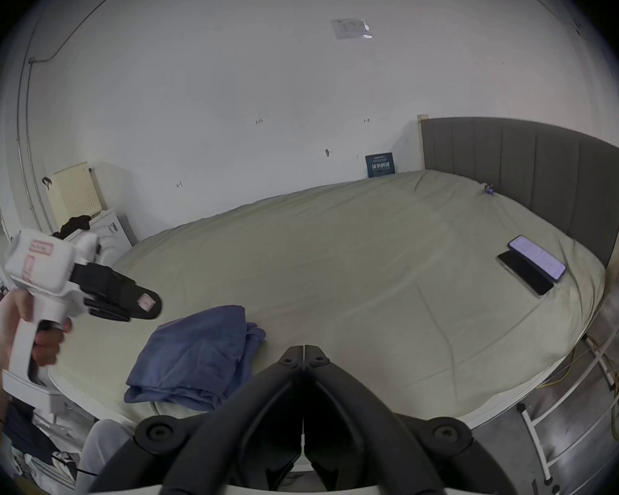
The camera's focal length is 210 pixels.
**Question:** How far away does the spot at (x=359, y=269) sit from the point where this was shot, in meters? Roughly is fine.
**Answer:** 0.42

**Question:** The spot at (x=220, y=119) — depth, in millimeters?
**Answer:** 1023

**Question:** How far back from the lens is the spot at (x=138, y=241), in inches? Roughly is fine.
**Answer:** 54

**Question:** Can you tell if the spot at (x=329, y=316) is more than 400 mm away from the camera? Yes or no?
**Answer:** No.

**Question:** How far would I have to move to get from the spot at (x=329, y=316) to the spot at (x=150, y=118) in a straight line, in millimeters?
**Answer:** 1590

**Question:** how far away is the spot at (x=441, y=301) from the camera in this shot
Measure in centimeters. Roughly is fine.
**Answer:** 30

